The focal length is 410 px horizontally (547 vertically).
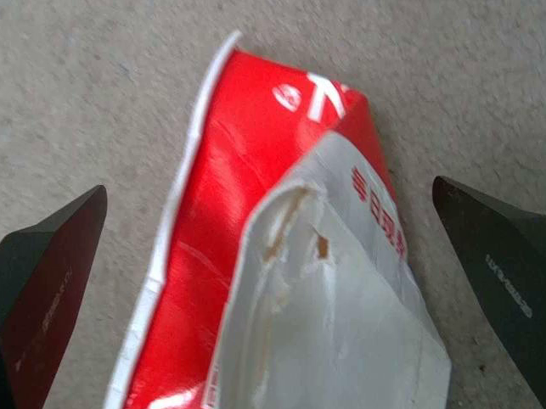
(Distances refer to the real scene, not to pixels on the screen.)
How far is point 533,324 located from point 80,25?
0.19 metres

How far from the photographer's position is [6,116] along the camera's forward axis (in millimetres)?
188

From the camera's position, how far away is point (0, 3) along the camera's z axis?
0.20 m

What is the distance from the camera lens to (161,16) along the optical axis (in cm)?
18.2

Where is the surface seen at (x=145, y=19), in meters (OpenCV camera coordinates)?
(-0.058, -0.064, 0.183)

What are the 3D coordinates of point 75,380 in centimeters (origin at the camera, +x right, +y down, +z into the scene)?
(-8.8, 5.9, 17.8)

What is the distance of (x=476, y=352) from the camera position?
15.2 cm

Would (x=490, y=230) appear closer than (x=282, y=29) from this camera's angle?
Yes

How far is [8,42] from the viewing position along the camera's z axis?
193mm

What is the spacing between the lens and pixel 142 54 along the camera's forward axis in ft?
0.60

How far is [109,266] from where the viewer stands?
178 millimetres

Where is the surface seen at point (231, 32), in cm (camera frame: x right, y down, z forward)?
(-1.8, -5.6, 17.7)

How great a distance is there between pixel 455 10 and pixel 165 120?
0.12 metres

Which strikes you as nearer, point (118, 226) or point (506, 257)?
point (506, 257)

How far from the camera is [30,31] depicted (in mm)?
192

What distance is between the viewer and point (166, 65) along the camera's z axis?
0.18 m

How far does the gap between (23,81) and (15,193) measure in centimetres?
4.2

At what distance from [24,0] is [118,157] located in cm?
8.4

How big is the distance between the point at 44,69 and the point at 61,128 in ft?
0.08

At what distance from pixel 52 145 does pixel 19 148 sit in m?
0.02
